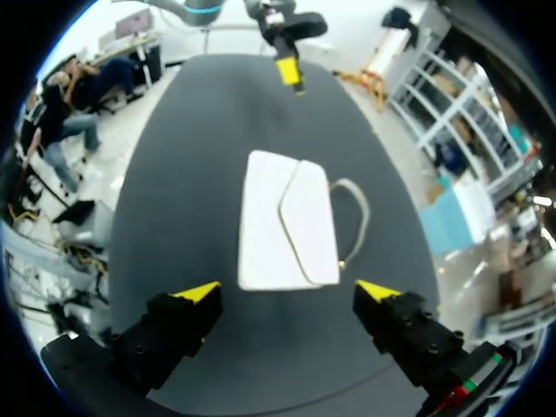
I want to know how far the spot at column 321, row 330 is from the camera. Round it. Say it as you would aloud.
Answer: Twenty-five centimetres.
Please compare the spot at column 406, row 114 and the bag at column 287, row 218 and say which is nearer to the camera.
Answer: The bag at column 287, row 218.
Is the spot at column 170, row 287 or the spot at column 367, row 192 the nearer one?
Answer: The spot at column 170, row 287.
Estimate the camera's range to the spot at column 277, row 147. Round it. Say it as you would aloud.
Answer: Thirty-eight centimetres.
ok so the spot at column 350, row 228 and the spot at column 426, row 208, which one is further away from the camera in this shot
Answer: The spot at column 426, row 208.
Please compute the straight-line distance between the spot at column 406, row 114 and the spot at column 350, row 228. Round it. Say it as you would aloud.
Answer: Three hundred fifty-nine centimetres.
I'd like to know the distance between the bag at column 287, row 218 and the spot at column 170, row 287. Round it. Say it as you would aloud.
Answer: Twenty centimetres.
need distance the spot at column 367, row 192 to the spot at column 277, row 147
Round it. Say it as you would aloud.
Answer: Twenty-two centimetres.
